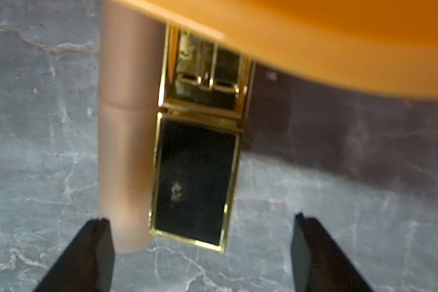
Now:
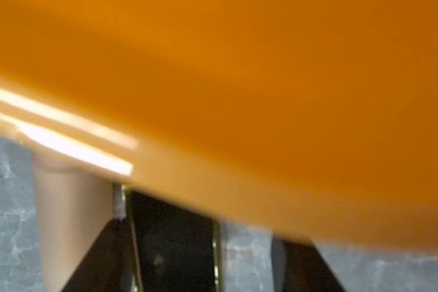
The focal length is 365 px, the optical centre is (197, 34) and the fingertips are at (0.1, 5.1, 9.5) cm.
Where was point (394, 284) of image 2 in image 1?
[427, 247]
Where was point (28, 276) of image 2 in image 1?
[78, 215]
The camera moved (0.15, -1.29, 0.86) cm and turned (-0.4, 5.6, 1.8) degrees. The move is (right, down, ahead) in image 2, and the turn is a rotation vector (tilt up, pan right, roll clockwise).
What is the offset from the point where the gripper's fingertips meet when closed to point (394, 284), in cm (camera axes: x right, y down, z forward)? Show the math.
In image 1: (427, 247)
Lens distortion: small
With the camera's turn undone = (427, 247) rotated by (0.4, -5.6, -1.8) degrees = (385, 226)
Parallax in y = 226 - 284 = -58 px
Pixels from centre = 226 - 34 = 192 px
Depth = (focal length · move down - pixels from centre · move ahead) / parallax = (365 · (-1.29) - 192 · 0.86) / (-58) = (-470.85 - 165.12) / (-58) = -635.97 / (-58) = 11.0 cm
Right of the camera ≈ 6.0 cm
Down from the camera ≈ 7.0 cm
From the fingertips = (right, down, depth) - fingertips = (6.0, 7.0, 11.0) - (0.1, 5.1, 9.5) = (5.9, 1.9, 1.5) cm
Would the fingertips close on that exact spot? no
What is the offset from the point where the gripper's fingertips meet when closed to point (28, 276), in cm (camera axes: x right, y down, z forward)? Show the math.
In image 1: (78, 215)
Lens distortion: small
With the camera's turn undone = (78, 215) rotated by (0.4, -5.6, -1.8) degrees = (44, 223)
Parallax in y = 223 - 276 = -53 px
Pixels from centre = 223 - 34 = 189 px
Depth = (focal length · move down - pixels from centre · move ahead) / parallax = (365 · (-1.29) - 189 · 0.86) / (-53) = (-470.85 - 162.54) / (-53) = -633.39 / (-53) = 12.0 cm
Right of the camera ≈ -5.6 cm
Down from the camera ≈ 7.4 cm
From the fingertips = (right, down, depth) - fingertips = (-5.6, 7.4, 12.0) - (0.1, 5.1, 9.5) = (-5.7, 2.3, 2.5) cm
Would the fingertips close on that exact spot? no
